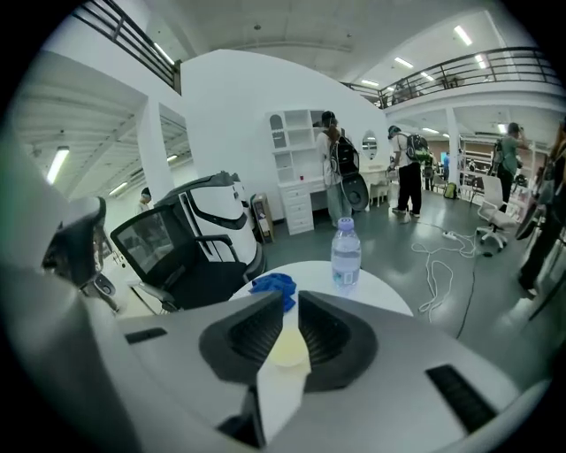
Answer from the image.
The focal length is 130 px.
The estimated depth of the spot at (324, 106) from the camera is 1.78 m.
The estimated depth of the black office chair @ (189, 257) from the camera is 0.87 m.
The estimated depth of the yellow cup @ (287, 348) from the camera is 0.22 m.
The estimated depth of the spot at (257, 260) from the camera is 1.28 m.
